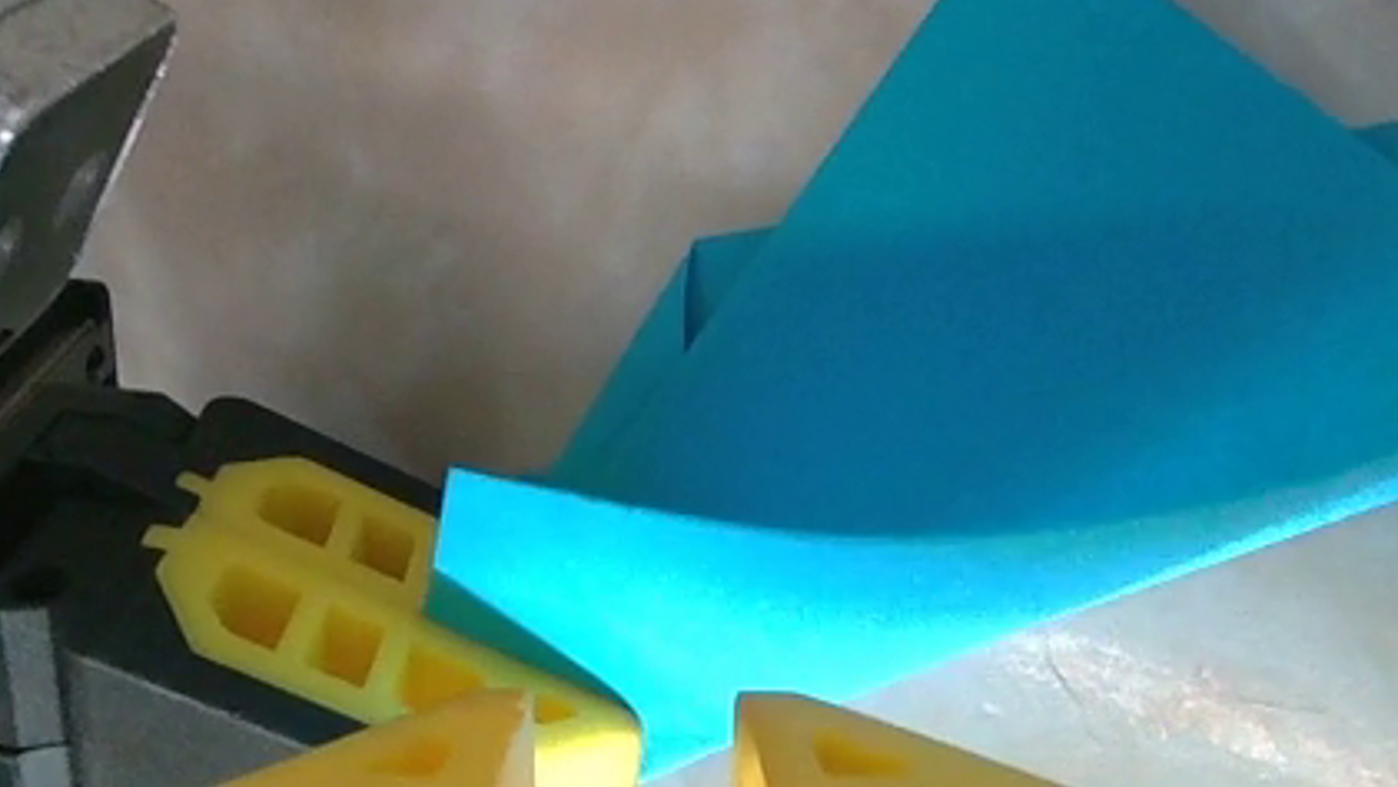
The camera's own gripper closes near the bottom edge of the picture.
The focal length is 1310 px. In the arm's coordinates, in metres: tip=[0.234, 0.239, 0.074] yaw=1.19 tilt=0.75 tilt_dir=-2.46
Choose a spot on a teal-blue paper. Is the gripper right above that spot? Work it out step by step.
Teal-blue paper: pixel (1097, 323)
Where the gripper would land: (933, 577)
Offset right in the picture ~ 0.013 m
Offset up in the picture ~ 0.026 m
Picture right, in the arm's axes = (cos(yaw), sin(yaw)) = (cos(1.19), sin(1.19)) = (0.372, 0.928)
Picture up, in the arm's axes = (-sin(yaw), cos(yaw)) = (-0.928, 0.372)
Move = offset right * picture right + offset up * picture up = 0.013 * (0.372, 0.928) + 0.026 * (-0.928, 0.372) = (-0.019, 0.022) m
Target = tip + move = (0.234, 0.239) + (-0.019, 0.022) = (0.215, 0.261) m
Distance to move = sqrt((-0.019)**2 + 0.022**2) = 0.029 m
Lined up (within 0.02 m)? 0.029 >= 0.02, so no
